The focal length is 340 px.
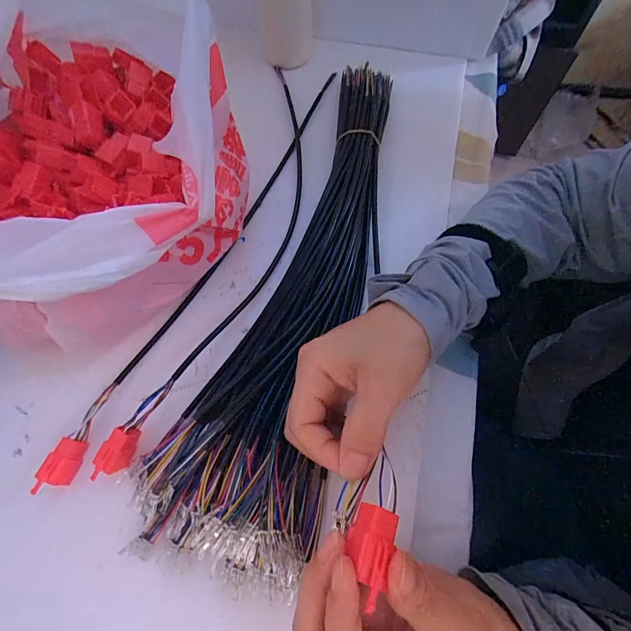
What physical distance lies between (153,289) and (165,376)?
0.245 feet

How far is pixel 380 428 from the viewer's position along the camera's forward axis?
0.174 m

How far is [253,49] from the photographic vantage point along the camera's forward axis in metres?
0.588

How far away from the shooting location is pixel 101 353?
0.280 metres

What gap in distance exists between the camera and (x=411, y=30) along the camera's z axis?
1.429 feet

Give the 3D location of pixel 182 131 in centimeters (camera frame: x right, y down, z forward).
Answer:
(-9.6, -13.3, 24.7)

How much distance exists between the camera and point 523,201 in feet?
0.887

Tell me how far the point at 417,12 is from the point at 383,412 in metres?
0.471

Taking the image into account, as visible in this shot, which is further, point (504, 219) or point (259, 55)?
point (259, 55)

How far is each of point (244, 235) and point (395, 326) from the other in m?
0.206

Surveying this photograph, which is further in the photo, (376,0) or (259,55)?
(259,55)

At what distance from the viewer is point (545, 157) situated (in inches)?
58.30

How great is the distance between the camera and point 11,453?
0.879 feet

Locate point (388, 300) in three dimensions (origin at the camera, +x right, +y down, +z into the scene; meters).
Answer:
(0.045, -0.009, 0.210)

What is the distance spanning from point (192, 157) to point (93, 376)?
0.192m

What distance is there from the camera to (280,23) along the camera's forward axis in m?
0.486

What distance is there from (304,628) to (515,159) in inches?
68.94

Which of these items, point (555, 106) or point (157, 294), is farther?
point (555, 106)

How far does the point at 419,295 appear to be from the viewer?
205 millimetres

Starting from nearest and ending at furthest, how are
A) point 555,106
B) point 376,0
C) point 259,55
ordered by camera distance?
point 376,0, point 259,55, point 555,106

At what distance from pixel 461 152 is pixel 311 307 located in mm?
303

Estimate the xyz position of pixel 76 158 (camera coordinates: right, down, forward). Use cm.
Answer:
(-20.1, -13.2, 28.8)

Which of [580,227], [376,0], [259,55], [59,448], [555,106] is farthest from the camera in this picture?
[555,106]
